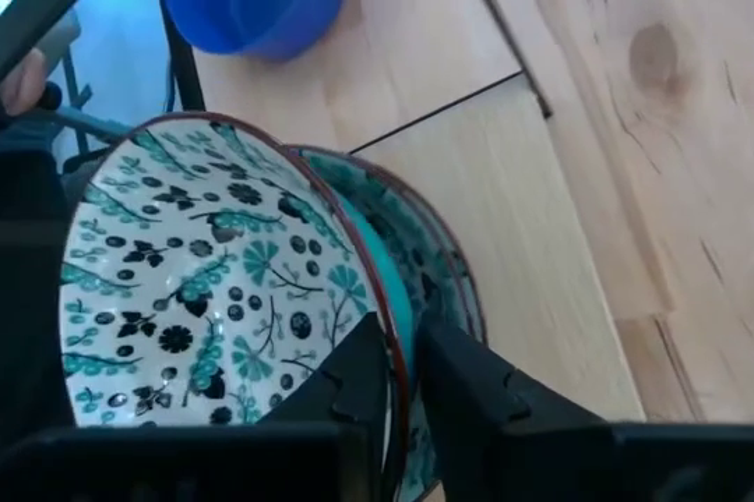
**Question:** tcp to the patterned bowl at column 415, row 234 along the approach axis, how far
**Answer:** 1.4 cm

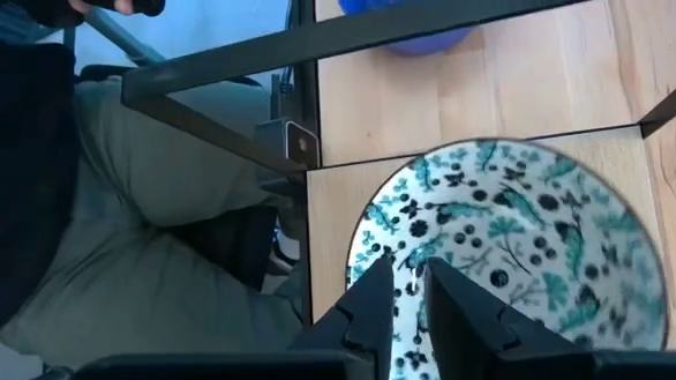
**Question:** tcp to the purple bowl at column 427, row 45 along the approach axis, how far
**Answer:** 18.5 cm

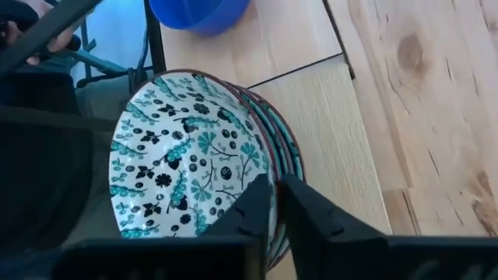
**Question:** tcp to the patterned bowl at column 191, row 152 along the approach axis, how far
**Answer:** 5.2 cm

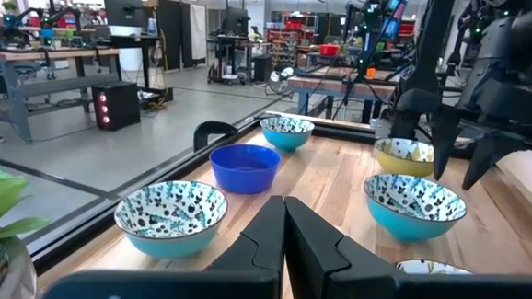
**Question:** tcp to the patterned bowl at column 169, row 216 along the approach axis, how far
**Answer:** 23.1 cm

